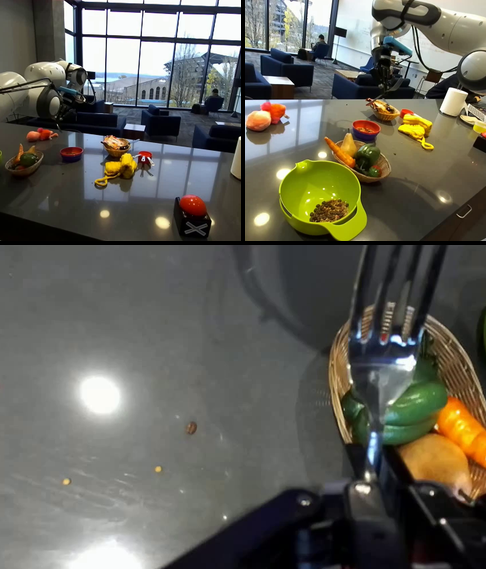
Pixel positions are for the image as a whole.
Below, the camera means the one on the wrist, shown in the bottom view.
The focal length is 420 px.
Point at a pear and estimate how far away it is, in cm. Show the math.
Position in the image: (437, 462)
Edge pixels: (398, 447), (470, 472)
Span in pixels = √((470 - 398)² + (472 - 447)²) = 76 px
Actual span ≈ 7.2 cm
Depth = focal length × actual span / span in pixels = 420 × 7.2 / 76 = 39.8 cm
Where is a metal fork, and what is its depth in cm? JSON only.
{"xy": [380, 369], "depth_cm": 15.2}
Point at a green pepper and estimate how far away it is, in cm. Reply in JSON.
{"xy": [418, 409], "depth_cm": 37.6}
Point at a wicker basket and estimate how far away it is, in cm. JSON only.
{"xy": [467, 360], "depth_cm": 43.5}
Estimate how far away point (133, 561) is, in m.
0.369
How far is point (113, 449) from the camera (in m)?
0.391
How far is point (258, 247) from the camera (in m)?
0.487
